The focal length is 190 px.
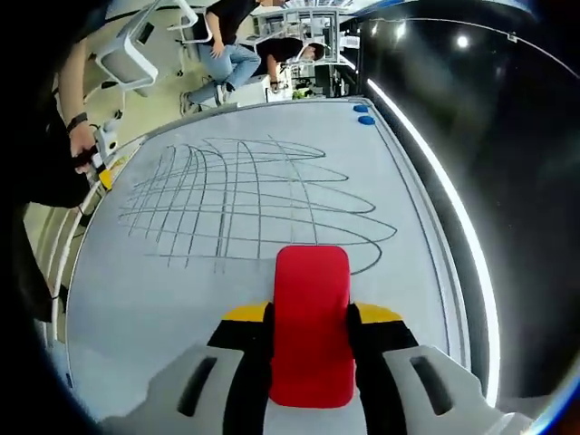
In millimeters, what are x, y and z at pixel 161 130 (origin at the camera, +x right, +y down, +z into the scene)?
(-392, -242, 364)

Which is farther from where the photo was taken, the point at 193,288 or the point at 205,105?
the point at 205,105

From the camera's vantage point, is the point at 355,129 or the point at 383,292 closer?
the point at 383,292

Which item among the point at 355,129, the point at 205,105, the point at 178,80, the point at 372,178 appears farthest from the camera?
the point at 205,105

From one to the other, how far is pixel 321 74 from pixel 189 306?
5217 millimetres

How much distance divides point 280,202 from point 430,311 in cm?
16.3

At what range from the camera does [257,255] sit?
0.152 meters

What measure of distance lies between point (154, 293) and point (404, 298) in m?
0.221

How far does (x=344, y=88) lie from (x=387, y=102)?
2.066 metres

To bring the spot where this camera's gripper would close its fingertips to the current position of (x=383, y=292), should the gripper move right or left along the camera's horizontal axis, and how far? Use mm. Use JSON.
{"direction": "right", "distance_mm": 45}

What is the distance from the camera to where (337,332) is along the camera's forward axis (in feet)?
0.325

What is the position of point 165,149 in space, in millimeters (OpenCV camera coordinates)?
(-292, -146, 297)

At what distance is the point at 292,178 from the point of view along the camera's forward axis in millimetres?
200

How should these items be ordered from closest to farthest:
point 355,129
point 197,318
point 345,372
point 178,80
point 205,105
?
point 345,372, point 197,318, point 355,129, point 178,80, point 205,105

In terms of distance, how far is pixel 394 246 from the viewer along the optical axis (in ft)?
0.477

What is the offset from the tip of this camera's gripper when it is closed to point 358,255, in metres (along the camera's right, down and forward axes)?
(0.029, -0.028, 0.017)

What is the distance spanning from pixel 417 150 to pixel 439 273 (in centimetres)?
262.2

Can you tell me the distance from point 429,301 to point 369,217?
3.51 inches

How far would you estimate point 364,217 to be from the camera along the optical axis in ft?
0.542

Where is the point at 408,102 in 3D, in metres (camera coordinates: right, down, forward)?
(1.524, -1.754, 2.189)

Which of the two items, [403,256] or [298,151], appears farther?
[298,151]

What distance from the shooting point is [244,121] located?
0.305 meters

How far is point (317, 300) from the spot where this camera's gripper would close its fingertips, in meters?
0.014

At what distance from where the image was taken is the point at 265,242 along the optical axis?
15.8 cm

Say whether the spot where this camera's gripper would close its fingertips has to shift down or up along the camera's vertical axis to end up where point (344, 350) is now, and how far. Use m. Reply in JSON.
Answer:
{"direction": "down", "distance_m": 0.022}

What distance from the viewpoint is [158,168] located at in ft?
0.840

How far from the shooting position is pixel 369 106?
1.008 feet
